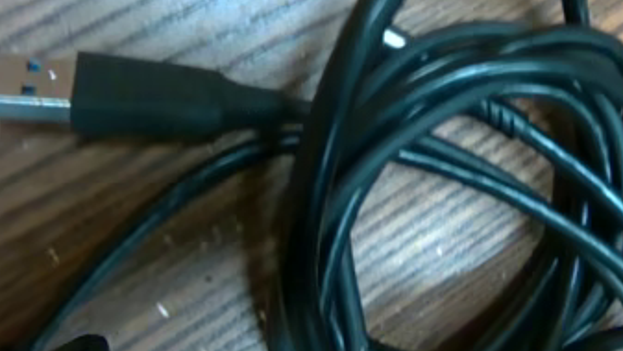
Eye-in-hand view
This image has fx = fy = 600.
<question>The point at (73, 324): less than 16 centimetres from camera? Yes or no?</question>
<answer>yes</answer>
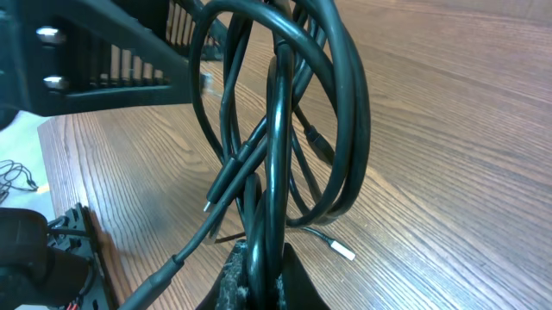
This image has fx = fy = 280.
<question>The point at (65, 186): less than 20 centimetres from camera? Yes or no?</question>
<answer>no</answer>
